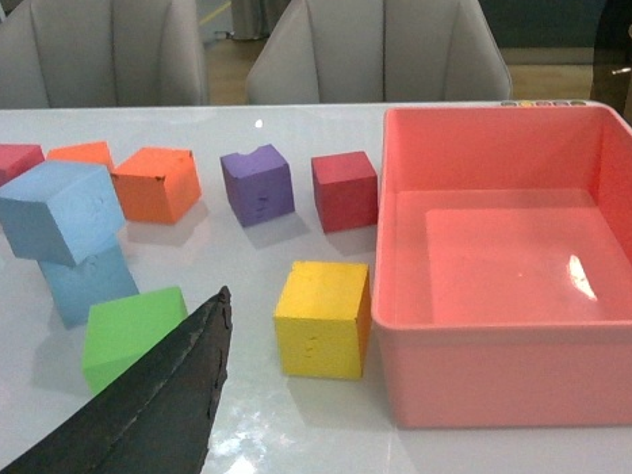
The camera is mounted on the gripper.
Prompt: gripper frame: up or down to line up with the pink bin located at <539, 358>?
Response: down

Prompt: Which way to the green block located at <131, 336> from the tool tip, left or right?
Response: left

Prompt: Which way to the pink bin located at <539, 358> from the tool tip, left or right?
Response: right

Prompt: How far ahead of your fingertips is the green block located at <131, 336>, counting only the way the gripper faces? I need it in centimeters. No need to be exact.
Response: 18

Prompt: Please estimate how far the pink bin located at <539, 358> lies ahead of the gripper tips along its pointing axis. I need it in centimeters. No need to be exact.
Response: 15

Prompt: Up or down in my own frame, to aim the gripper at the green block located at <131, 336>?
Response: down

